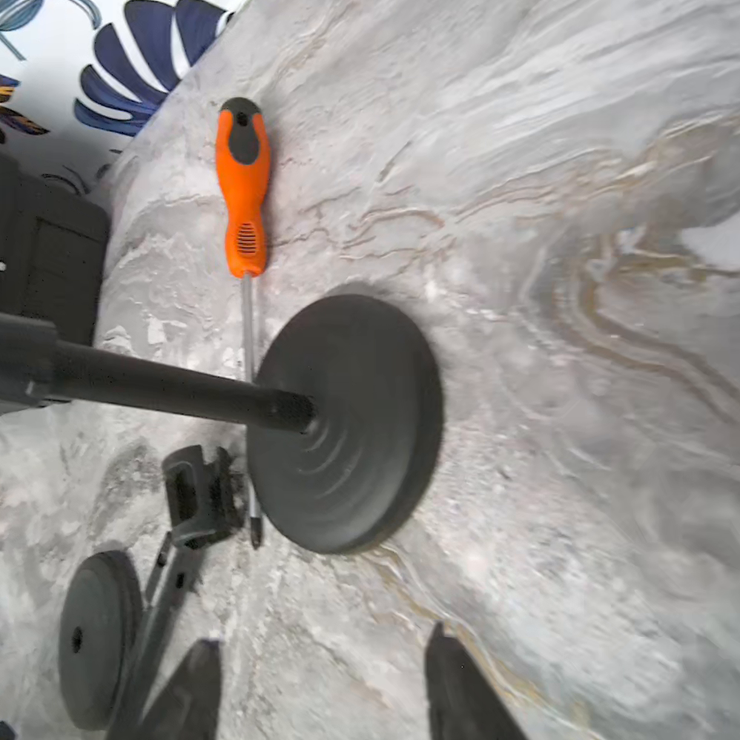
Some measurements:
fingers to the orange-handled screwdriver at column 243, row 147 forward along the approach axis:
11 inches
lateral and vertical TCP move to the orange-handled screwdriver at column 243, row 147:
2 inches to the left, then 3 inches up
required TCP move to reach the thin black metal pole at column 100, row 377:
3 inches to the left, then 1 inch up, then 3 inches forward
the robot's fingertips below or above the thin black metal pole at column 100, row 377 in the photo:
below
